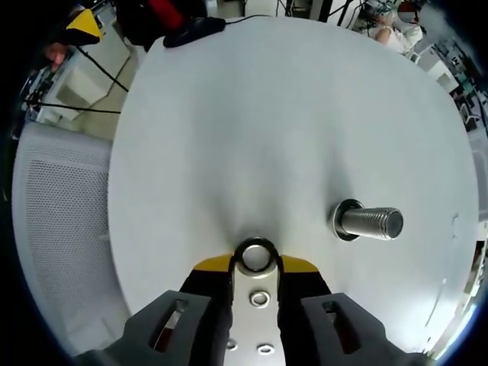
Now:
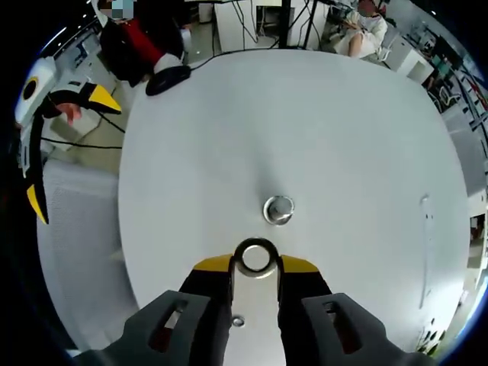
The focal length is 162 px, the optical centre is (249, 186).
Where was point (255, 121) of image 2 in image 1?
[312, 89]
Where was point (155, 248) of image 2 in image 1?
[154, 253]
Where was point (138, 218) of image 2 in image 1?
[132, 206]
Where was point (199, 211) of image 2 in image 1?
[226, 206]
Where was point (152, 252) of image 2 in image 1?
[149, 256]
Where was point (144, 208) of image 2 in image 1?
[141, 192]
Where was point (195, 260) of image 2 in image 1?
hidden
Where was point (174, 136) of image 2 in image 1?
[194, 93]
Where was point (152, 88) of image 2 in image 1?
[172, 40]
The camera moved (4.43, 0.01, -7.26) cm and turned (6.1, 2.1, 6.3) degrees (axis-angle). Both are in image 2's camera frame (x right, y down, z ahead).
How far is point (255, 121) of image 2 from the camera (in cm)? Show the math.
In image 1: (312, 89)
Lens distortion: too large to triangulate
Depth by eye ~ 23.5 cm
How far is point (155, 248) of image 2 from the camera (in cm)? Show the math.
In image 1: (154, 253)
Lens distortion: too large to triangulate
Depth by eye ~ 19.2 cm
